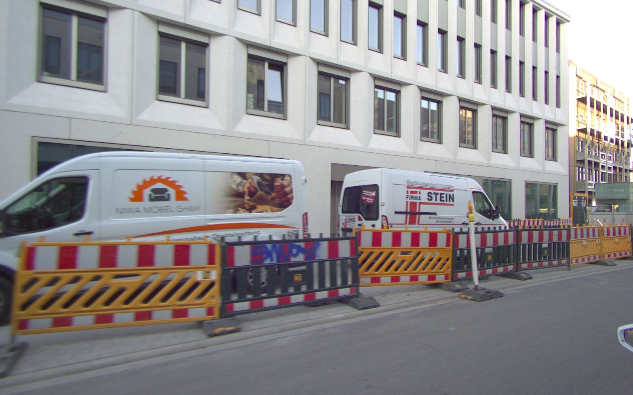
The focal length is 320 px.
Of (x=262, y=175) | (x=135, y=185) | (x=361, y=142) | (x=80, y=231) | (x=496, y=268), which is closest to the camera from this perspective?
(x=80, y=231)

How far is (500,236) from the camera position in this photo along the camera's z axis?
6.91 meters

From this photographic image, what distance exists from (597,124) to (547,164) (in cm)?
3748

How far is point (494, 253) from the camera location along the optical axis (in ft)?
22.3

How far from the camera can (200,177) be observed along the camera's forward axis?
5531 mm

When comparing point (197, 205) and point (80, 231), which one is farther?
point (197, 205)

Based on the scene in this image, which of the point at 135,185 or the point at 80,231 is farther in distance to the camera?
the point at 135,185

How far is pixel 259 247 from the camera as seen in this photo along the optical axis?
4351mm

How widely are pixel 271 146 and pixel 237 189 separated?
16.5 ft

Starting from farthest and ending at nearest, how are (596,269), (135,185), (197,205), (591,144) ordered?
1. (591,144)
2. (596,269)
3. (197,205)
4. (135,185)

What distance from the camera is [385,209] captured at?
749 centimetres

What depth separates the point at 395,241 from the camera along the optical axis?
18.8 ft

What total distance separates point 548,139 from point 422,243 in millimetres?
19328

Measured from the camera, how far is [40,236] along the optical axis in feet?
14.4

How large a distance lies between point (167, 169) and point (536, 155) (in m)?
20.3

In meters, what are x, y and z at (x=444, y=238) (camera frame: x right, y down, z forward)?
(2.36, 0.70, 6.10)

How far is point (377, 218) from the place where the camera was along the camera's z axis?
7569 mm

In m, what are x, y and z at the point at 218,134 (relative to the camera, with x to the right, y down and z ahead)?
(-3.02, -1.89, 9.79)

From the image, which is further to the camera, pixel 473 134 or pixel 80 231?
pixel 473 134

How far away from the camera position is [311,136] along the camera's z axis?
11377mm

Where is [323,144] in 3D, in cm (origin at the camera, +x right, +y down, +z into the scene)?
(17, -191, 1161)

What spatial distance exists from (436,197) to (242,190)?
5095mm

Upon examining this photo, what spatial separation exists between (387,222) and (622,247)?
864cm
